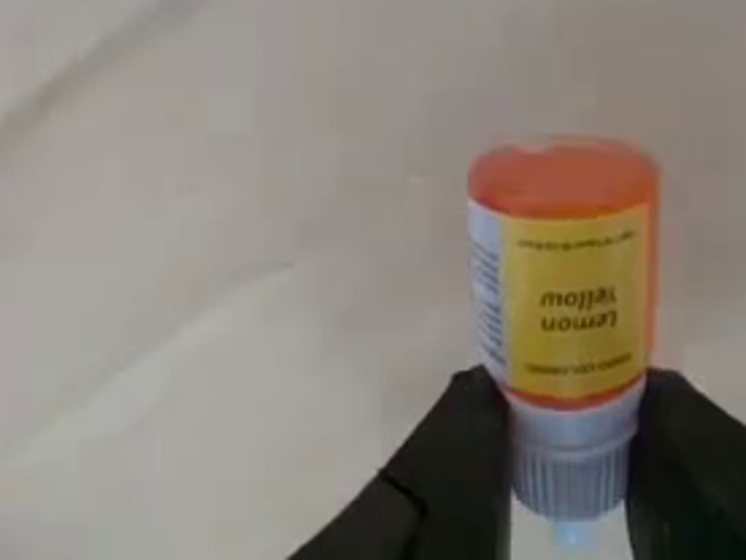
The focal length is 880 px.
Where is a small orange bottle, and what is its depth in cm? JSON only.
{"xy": [566, 296], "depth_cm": 8.3}
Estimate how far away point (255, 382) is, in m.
0.142
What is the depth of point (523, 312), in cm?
8.5
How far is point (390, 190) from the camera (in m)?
0.131
